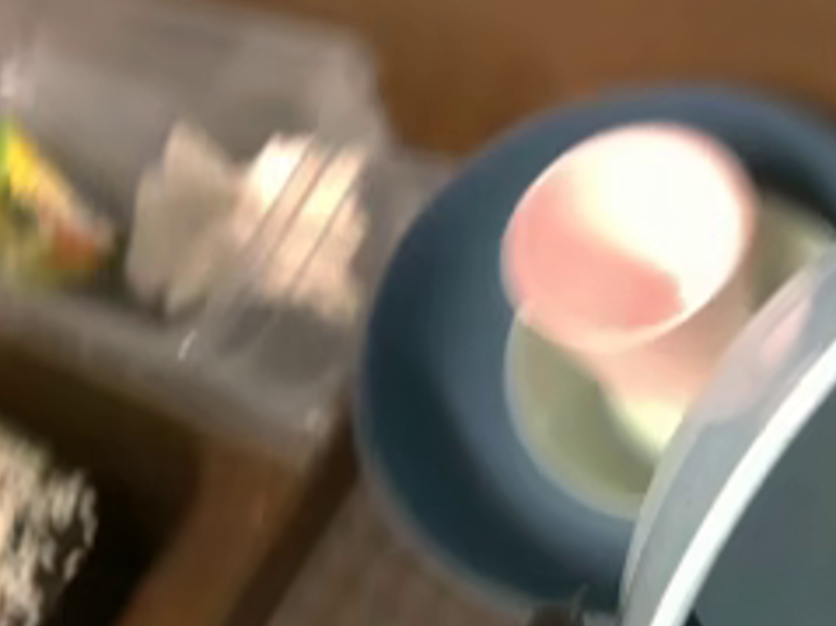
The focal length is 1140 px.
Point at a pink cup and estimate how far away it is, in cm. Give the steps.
Location: (634, 218)
Endpoints: (561, 348), (739, 170)
Size in the image = √((739 - 561)² + (348 - 170)²) = 252 px
Actual size ≈ 7.8 cm
Depth = focal length × actual size / size in the image = 1140 × 7.8 / 252 = 35.3 cm
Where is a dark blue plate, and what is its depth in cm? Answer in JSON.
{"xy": [533, 543], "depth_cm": 40.4}
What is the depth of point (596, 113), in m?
0.442
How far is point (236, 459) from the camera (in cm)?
46.9
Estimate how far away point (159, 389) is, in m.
0.495
